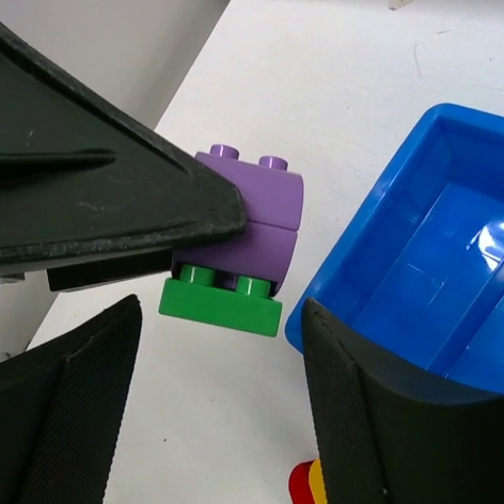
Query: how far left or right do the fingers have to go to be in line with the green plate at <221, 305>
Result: 0.2 cm right
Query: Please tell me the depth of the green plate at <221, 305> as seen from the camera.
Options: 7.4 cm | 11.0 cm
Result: 11.0 cm
